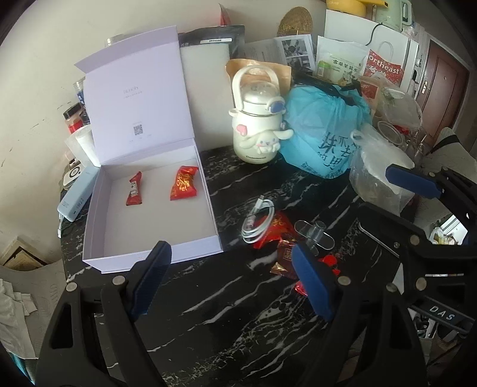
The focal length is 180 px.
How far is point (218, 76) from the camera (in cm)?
33.5
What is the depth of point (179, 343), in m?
0.183
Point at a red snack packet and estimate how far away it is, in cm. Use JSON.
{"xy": [182, 188], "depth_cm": 32.8}
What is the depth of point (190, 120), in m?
0.346
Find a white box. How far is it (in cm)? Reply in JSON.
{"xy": [134, 87], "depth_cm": 29.2}
